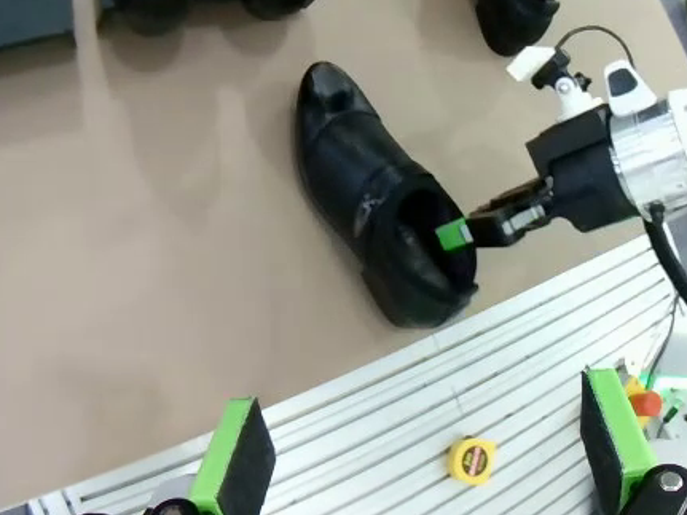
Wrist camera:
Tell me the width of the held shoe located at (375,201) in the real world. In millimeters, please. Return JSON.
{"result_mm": 100}

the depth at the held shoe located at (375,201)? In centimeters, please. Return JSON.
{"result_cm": 48.0}

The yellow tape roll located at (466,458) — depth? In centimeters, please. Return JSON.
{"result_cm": 69.8}

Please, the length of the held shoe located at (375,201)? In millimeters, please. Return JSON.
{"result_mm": 262}

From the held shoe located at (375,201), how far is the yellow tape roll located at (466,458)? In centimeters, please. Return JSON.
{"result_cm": 39.3}

